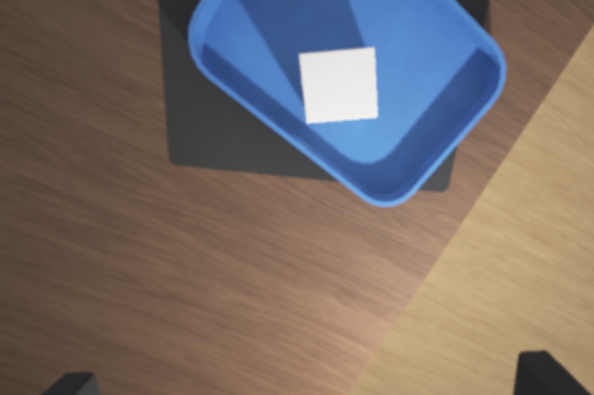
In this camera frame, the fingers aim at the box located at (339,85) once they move up.
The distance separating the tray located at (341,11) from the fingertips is 0.366 m.
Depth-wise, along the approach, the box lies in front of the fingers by 0.270 m.
